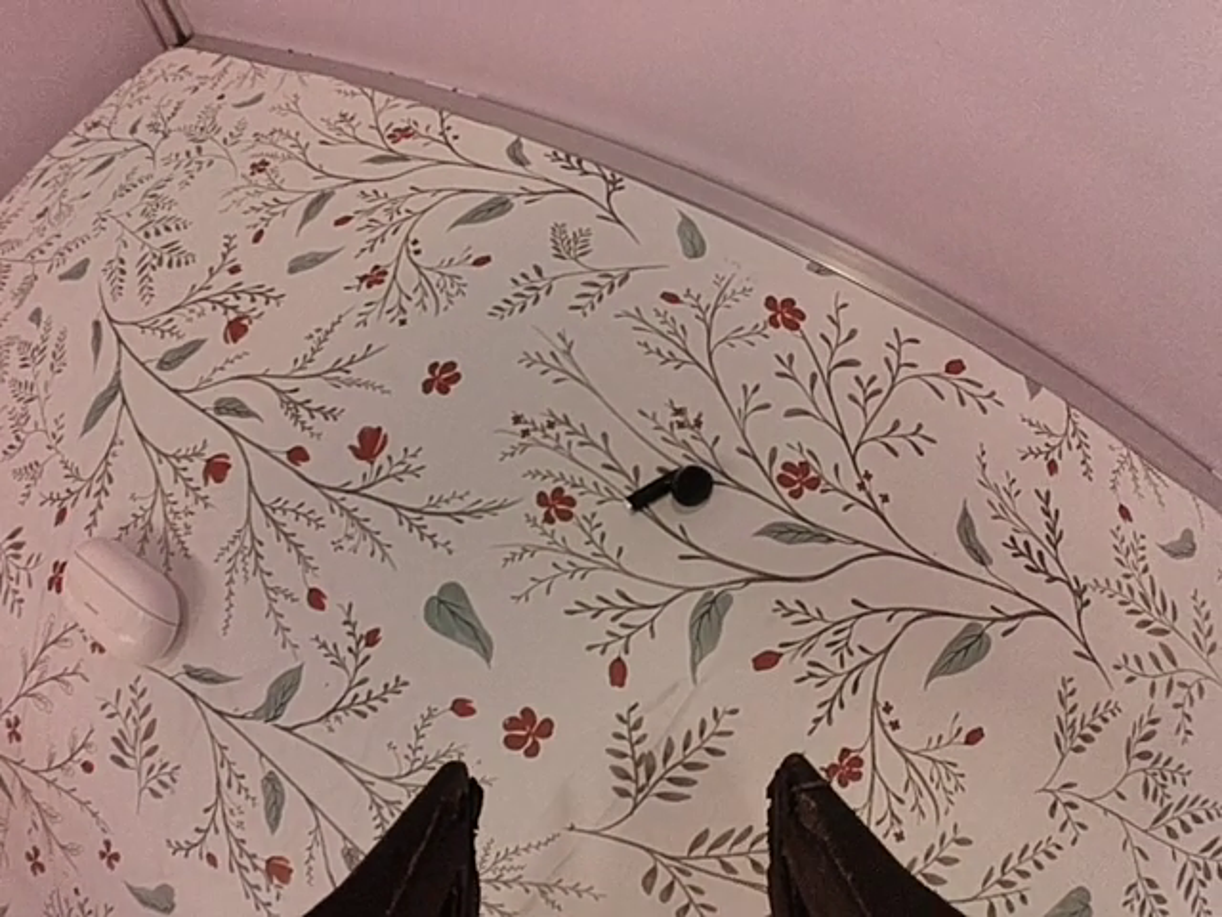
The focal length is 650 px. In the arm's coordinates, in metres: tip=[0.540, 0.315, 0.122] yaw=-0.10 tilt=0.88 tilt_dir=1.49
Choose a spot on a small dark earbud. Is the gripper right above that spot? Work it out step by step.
Small dark earbud: at (690, 482)
Going straight down, the gripper lands at: (629, 764)
Offset right in the picture ≈ 0.024 m
Offset up in the picture ≈ 0.097 m
Picture right, in the arm's axes = (cos(yaw), sin(yaw)) = (cos(-0.10), sin(-0.10)) = (0.995, -0.100)
Picture up, in the arm's axes = (-sin(yaw), cos(yaw)) = (0.100, 0.995)
Move = offset right × picture right + offset up × picture up = 0.024 × (0.995, -0.100) + 0.097 × (0.100, 0.995) = (0.034, 0.094) m
Goal = tip + move = (0.540, 0.315) + (0.034, 0.094) = (0.574, 0.409) m
Length of the move = √(0.034² + 0.094²) = 0.100 m
Lined up (within 0.02 m)? 0.100 ≥ 0.02, so no
